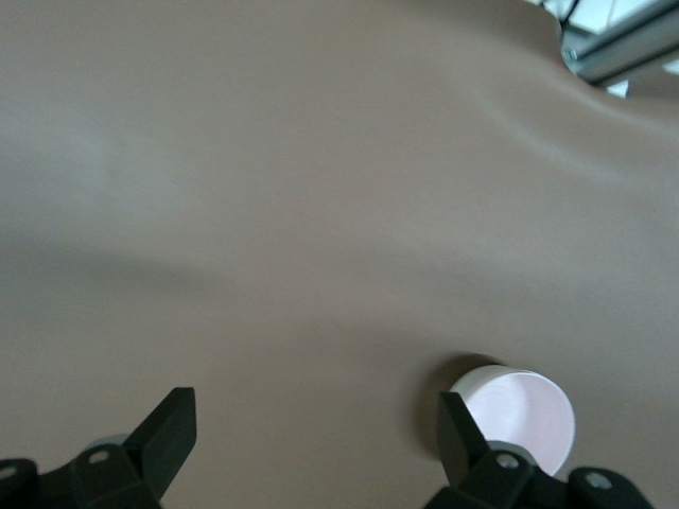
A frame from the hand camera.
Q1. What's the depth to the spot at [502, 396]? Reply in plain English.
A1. The scene depth at the spot at [502, 396] is 38.0 cm.

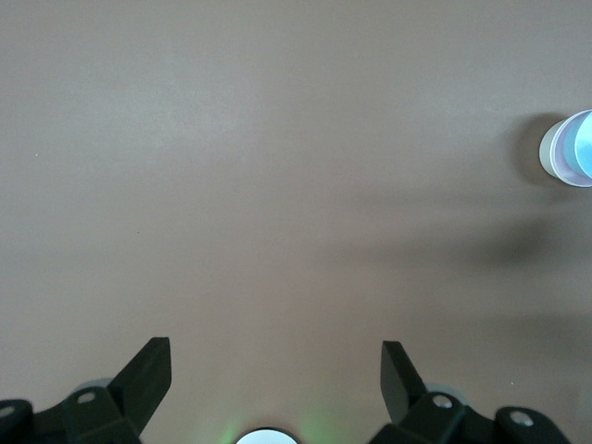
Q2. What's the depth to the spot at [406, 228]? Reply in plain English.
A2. The scene depth at the spot at [406, 228] is 61.6 cm.

